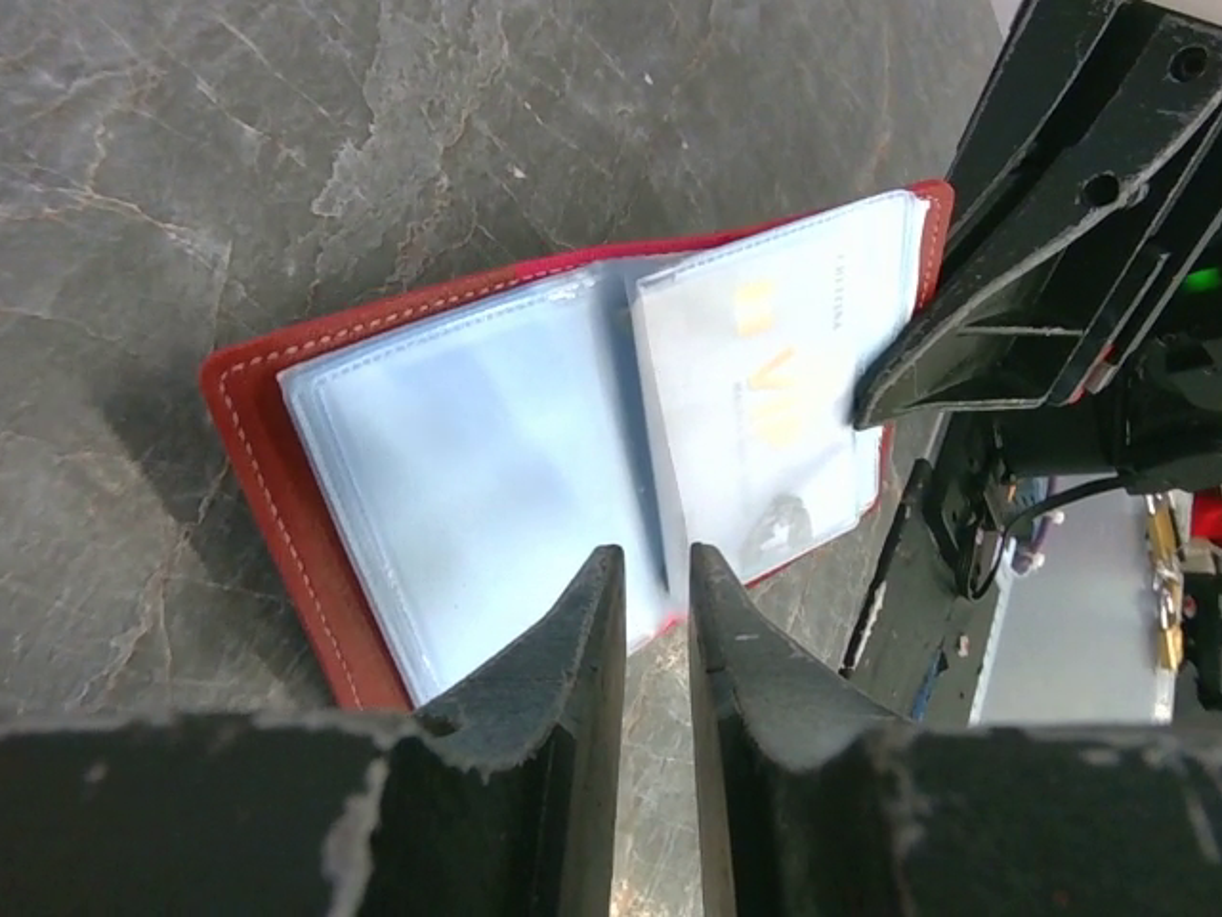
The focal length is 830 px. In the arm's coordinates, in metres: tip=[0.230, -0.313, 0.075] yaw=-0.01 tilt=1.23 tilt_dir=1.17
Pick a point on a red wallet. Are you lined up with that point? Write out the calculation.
Red wallet: pixel (239, 367)
Spot straight below the gripper: (529, 570)
Error right in the picture ≈ -0.060 m
Error up in the picture ≈ 0.030 m
Picture right, in the arm's axes = (cos(yaw), sin(yaw)) = (cos(-0.01), sin(-0.01)) = (1.000, -0.010)
Picture up, in the arm's axes = (-sin(yaw), cos(yaw)) = (0.010, 1.000)
Move = error right * picture right + error up * picture up = -0.060 * (1.000, -0.010) + 0.030 * (0.010, 1.000) = (-0.060, 0.031) m
Target = tip + move = (0.230, -0.313) + (-0.060, 0.031) = (0.170, -0.282) m
Length of the move = sqrt((-0.060)^2 + 0.031^2) = 0.068 m
Lined up (within 0.02 m)? 0.068 >= 0.02, so no
